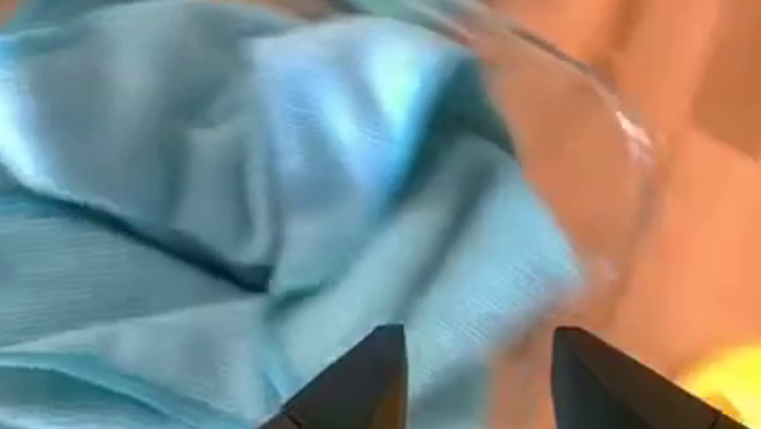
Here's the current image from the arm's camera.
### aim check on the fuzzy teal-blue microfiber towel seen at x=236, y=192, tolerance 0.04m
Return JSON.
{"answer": false}

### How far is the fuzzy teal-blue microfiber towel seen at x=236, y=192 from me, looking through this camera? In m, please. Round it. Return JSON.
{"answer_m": 0.17}

